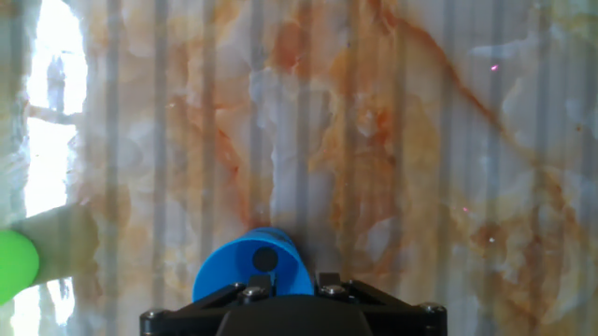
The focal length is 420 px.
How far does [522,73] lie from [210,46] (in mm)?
260

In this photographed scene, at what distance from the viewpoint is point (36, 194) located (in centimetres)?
35.3

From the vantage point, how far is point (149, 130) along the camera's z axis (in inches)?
13.85

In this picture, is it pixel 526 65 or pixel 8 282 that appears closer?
pixel 8 282

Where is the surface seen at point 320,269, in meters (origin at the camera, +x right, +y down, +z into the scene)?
(0.016, 0.089, 0.356)

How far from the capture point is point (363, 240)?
35.6 centimetres

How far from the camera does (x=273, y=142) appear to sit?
353mm

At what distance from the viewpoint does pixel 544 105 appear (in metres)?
0.353

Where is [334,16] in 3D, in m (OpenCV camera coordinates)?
(0.027, -0.122, 0.350)

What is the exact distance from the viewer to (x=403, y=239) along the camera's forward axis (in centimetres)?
35.6

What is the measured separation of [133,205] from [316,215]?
153 mm

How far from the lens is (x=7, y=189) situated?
0.353m

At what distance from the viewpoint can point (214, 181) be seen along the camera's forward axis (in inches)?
13.92

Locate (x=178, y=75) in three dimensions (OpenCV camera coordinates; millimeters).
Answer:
(-102, -74, 350)

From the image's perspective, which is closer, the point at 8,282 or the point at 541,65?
the point at 8,282

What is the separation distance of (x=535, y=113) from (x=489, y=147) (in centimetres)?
4.8

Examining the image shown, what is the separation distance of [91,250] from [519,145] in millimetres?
369

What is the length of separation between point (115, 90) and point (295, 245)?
0.648 feet

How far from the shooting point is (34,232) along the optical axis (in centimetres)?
35.4

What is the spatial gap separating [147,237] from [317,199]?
5.75 inches

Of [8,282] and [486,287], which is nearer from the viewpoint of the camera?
[8,282]
